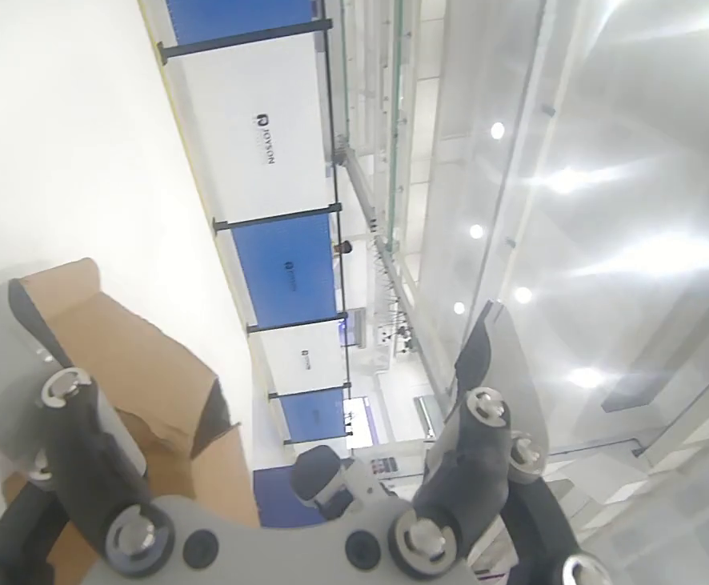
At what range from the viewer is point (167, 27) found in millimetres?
2425

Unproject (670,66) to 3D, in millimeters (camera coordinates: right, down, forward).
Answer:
(2807, -1997, 3581)

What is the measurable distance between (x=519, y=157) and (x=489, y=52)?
4.089 feet

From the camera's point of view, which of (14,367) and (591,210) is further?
(591,210)

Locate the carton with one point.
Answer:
[134, 366]

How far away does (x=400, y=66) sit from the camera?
5113mm

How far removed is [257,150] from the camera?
9.612 feet

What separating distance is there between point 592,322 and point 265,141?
4.620m

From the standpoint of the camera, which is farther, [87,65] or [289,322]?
[289,322]

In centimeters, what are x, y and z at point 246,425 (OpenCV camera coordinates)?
(-19.0, 23.6, 66.1)

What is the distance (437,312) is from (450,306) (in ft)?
1.072

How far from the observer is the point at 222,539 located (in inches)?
2.31

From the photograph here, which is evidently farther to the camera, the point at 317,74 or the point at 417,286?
the point at 417,286

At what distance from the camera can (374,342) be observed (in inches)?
291.57

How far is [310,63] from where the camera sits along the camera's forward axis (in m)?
2.578

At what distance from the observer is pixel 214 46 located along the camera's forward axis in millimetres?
2436

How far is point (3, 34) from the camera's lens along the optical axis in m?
0.160

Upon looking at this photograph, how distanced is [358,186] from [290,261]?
11.162 ft
